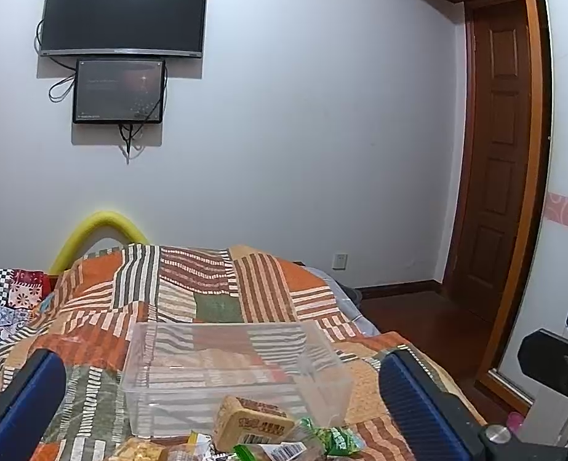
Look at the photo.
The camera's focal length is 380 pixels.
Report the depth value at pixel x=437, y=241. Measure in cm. 247.3cm
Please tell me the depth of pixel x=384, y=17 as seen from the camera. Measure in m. 1.904m
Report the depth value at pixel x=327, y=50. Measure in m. 1.816m
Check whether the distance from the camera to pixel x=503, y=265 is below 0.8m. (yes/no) no
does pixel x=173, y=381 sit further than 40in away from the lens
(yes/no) no
